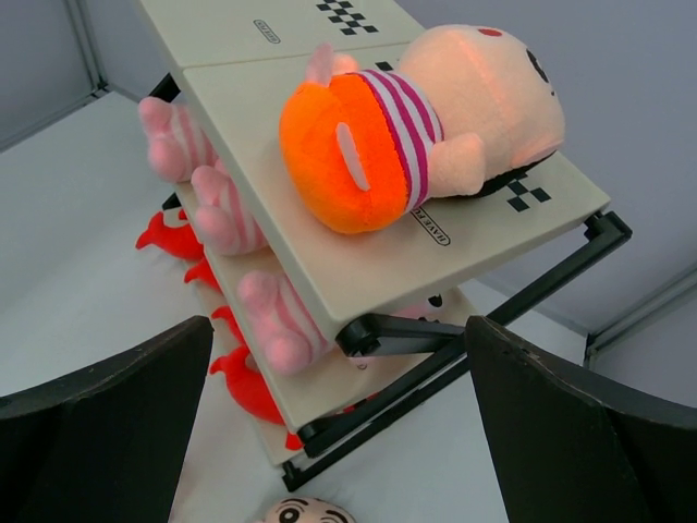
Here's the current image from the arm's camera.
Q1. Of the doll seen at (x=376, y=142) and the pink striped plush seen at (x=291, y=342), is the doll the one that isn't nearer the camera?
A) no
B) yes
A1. A

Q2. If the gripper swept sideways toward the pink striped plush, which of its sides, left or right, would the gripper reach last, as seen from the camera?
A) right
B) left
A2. B

